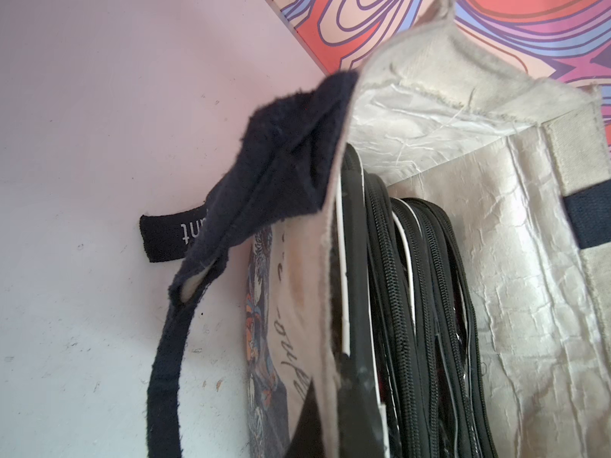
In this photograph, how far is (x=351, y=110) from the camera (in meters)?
0.07

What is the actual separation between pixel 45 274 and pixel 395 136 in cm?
24.5

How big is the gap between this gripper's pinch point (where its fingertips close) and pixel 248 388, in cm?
18.4

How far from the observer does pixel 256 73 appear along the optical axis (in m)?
0.33

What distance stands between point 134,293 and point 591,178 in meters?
0.33

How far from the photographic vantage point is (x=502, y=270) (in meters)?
0.20

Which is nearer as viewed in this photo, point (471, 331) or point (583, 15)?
point (471, 331)

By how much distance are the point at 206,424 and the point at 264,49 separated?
0.39 meters

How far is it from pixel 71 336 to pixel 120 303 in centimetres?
3.0

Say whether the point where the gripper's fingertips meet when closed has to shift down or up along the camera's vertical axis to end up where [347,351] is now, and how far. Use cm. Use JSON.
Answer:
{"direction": "up", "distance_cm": 1.8}

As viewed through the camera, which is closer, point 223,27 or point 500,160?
point 500,160

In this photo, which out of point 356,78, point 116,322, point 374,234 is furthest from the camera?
point 116,322

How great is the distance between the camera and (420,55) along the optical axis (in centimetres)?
9.4

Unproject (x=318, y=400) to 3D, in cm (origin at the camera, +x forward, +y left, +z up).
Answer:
(6.6, -0.4, -4.1)

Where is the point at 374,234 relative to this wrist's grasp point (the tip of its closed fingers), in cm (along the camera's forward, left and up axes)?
(5.1, -3.2, 4.6)

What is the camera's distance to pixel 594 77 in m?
0.31

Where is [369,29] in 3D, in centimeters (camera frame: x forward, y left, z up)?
(36.5, -9.5, 27.5)

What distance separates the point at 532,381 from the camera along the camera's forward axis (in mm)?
195

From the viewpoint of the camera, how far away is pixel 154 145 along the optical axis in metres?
0.24

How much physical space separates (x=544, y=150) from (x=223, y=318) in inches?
11.20

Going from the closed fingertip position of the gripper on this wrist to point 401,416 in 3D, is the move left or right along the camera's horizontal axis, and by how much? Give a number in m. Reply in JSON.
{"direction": "right", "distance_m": 0.042}

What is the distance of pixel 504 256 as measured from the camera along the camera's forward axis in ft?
0.65

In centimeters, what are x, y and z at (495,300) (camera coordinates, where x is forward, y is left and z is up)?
(20.7, -16.4, -5.7)

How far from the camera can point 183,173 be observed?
9.85 inches

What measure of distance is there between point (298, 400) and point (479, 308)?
7.70 inches

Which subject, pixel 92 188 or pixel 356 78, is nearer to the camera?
pixel 356 78

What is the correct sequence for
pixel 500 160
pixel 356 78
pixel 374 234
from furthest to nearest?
pixel 500 160, pixel 374 234, pixel 356 78
